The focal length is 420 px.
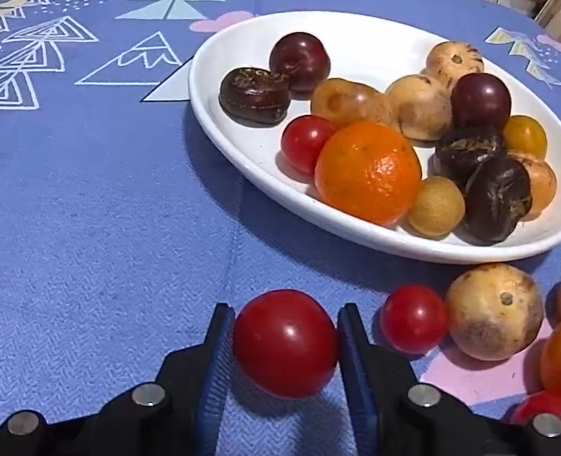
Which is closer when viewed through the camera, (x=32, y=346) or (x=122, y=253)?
(x=32, y=346)

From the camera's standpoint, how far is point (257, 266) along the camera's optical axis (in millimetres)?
183

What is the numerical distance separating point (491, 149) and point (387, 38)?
0.570 ft

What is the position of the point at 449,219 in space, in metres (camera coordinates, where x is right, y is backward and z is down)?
(0.077, -0.180, -0.003)

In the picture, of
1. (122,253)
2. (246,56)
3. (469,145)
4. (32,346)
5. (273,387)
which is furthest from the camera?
(246,56)

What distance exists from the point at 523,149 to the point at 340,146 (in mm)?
133

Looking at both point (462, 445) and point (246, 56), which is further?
point (246, 56)

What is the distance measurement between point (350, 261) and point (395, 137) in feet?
0.196

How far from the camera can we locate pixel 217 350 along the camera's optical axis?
3.99 inches

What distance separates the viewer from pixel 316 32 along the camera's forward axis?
308mm

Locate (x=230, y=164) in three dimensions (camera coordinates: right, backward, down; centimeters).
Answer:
(-2.7, -22.4, -3.4)

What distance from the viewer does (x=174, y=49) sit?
307 millimetres

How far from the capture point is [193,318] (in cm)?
16.2

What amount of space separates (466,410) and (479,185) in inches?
5.14

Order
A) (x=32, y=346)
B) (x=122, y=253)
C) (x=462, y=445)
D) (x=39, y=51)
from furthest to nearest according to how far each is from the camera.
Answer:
(x=39, y=51) > (x=122, y=253) > (x=32, y=346) > (x=462, y=445)

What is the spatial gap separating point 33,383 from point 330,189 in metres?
0.142

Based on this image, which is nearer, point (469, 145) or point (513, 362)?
point (513, 362)

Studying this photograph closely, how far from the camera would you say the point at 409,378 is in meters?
0.087

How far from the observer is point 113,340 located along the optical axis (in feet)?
0.493

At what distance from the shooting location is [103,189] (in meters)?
0.202

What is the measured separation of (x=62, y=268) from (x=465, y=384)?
18.1 cm

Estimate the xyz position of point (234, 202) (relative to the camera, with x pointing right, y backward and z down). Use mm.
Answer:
(-23, -206, -13)

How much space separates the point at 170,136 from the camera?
0.236m
